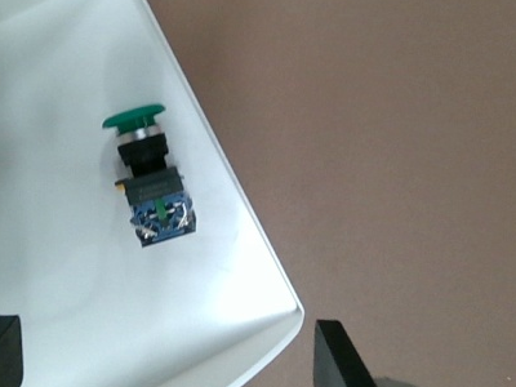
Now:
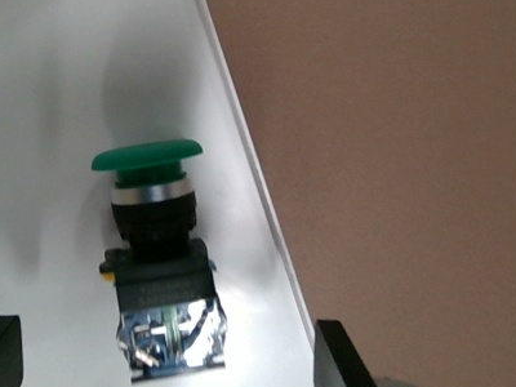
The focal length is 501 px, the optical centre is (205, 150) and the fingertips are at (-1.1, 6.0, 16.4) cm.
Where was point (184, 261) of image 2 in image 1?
[162, 171]
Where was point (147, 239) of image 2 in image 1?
[139, 161]
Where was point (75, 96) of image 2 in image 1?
[87, 91]
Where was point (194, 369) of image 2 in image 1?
[177, 234]
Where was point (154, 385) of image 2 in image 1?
[155, 246]
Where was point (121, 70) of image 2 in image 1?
[113, 72]
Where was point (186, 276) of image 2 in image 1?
[165, 179]
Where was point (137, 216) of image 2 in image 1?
[131, 148]
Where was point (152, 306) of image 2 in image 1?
[147, 200]
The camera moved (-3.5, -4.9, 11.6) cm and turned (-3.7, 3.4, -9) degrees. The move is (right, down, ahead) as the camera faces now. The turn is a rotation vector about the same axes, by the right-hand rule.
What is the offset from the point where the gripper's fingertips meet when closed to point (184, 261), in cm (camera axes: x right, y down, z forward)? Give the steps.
In image 1: (162, 171)
Lens distortion: small
With the camera's turn undone = (162, 171) rotated by (3.7, -3.4, 9) degrees = (132, 129)
Shift in y = 129 - 261 = -132 px
Pixels from centre = 129 - 150 = -21 px
Depth = (focal length * move down - pixels from centre * move ahead) / shift = (501 * (-4.9) - (-21) * 11.6) / (-132) = (-2454.9 - (-243.6)) / (-132) = -2211.3 / (-132) = 16.8 cm
Right of the camera = (x - centre x) * depth / focal length = (184 - 205) * 16.8 / 501 = -0.7 cm
Down from the camera = (y - centre y) * depth / focal length = (261 - 150) * 16.8 / 501 = 3.7 cm
From the fingertips = (right, down, depth) - fingertips = (-0.7, 3.7, 16.8) - (-1.1, 6.0, 16.4) = (0.4, -2.3, 0.4) cm
Between the fingers? no
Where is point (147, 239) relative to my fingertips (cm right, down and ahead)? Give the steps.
In image 1: (139, 161)
Lens distortion: small
With the camera's turn undone = (139, 161) rotated by (3.7, -3.4, 9) degrees = (110, 116)
Shift in y = 116 - 239 = -123 px
Pixels from centre = 116 - 150 = -34 px
Depth = (focal length * move down - pixels from centre * move ahead) / shift = (501 * (-4.9) - (-34) * 11.6) / (-123) = (-2454.9 - (-394.4)) / (-123) = -2060.5 / (-123) = 16.8 cm
Right of the camera = (x - centre x) * depth / focal length = (147 - 205) * 16.8 / 501 = -1.9 cm
Down from the camera = (y - centre y) * depth / focal length = (239 - 150) * 16.8 / 501 = 3.0 cm
From the fingertips = (right, down, depth) - fingertips = (-1.9, 3.0, 16.8) - (-1.1, 6.0, 16.4) = (-0.8, -3.0, 0.4) cm
Between the fingers? no
